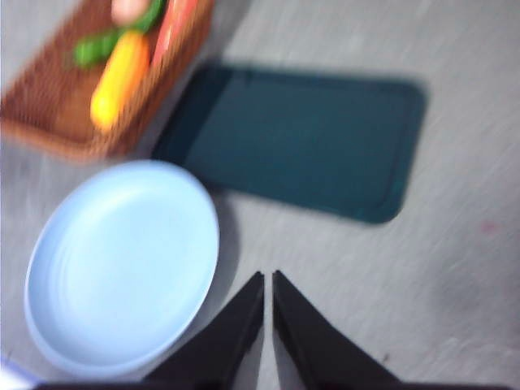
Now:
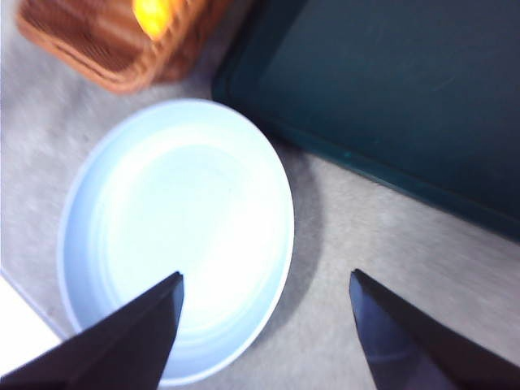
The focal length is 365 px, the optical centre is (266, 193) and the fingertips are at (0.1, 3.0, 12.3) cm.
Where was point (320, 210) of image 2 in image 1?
[236, 225]
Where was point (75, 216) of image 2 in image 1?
[39, 265]
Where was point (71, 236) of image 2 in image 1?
[36, 281]
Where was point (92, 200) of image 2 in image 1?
[55, 247]
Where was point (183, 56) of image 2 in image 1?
[128, 137]
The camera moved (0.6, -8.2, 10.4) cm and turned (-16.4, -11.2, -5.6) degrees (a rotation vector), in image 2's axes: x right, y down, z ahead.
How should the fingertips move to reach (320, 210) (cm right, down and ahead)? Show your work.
In image 1: (236, 225)
Lens distortion: small
Without the rotation = (236, 225) rotated by (16.4, 11.2, 5.6) degrees = (310, 120)
Parallax in y = 120 - 210 = -90 px
Pixels from centre = 120 - 193 = -73 px
Depth = (focal length × move down - pixels from centre × move ahead) / parallax = (365 × (-8.2) - (-73) × 10.4) / (-90) = (-2993 - (-759.2)) / (-90) = -2233.8 / (-90) = 24.8 cm
Right of the camera = (x - centre x) × depth / focal length = (320 - 266) × 24.8 / 365 = 3.7 cm
Down from the camera = (y - centre y) × depth / focal length = (210 - 193) × 24.8 / 365 = 1.2 cm
From the fingertips = (right, down, depth) - fingertips = (3.7, 1.2, 24.8) - (0.1, 3.0, 12.3) = (3.6, -1.8, 12.5) cm
If I closed now, would that point be between the fingertips? no
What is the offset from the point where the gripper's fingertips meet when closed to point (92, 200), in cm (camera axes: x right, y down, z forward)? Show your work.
In image 1: (55, 247)
Lens distortion: small
Without the rotation = (55, 247) rotated by (16.4, 11.2, 5.6) degrees = (142, 126)
Parallax in y = 126 - 200 = -74 px
Pixels from centre = 126 - 193 = -67 px
Depth = (focal length × move down - pixels from centre × move ahead) / parallax = (365 × (-8.2) - (-67) × 10.4) / (-74) = (-2993 - (-696.8)) / (-74) = -2296.2 / (-74) = 31.0 cm
Right of the camera ≈ -14.6 cm
Down from the camera ≈ 0.5 cm
From the fingertips = (right, down, depth) - fingertips = (-14.6, 0.5, 31.0) - (0.1, 3.0, 12.3) = (-14.7, -2.5, 18.7) cm
If I closed now, would that point be between the fingertips? no
